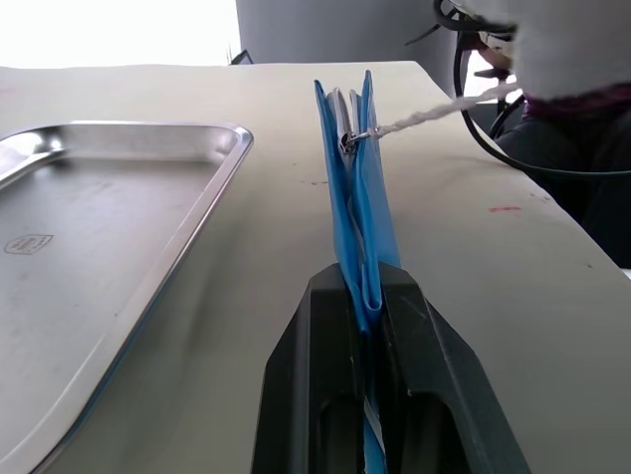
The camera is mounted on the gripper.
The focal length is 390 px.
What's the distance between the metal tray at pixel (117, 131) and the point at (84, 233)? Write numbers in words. five inches
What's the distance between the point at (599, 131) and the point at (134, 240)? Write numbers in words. thirty-seven inches
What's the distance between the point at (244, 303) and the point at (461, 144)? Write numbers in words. ten inches
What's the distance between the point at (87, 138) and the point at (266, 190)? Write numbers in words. seven inches
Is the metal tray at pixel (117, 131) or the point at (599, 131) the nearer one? the metal tray at pixel (117, 131)
